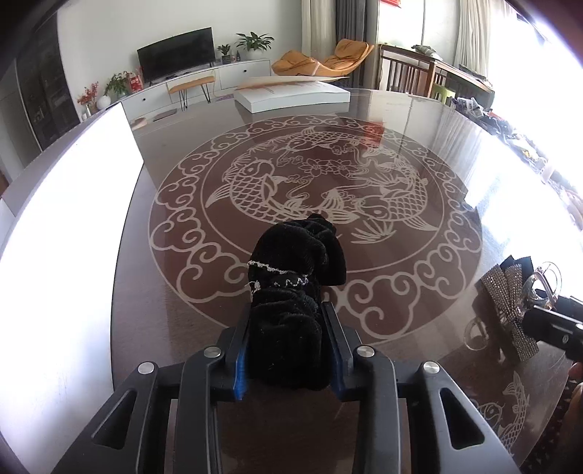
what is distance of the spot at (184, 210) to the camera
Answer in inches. Relative to the camera, the spot at (184, 210) sits at a depth of 7 inches.
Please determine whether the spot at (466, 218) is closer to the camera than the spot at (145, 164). Yes.
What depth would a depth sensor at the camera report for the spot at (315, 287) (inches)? Looking through the camera, the spot at (315, 287) is about 5 inches away.
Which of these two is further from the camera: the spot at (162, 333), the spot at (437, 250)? From the camera's viewpoint, the farther of the spot at (162, 333) and the spot at (437, 250) is the spot at (437, 250).
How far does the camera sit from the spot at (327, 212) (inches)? The spot at (327, 212) has a depth from the camera of 7 inches.
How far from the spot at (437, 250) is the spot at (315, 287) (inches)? In the real scene, the spot at (315, 287) and the spot at (437, 250) are separated by 5 inches, point to point.
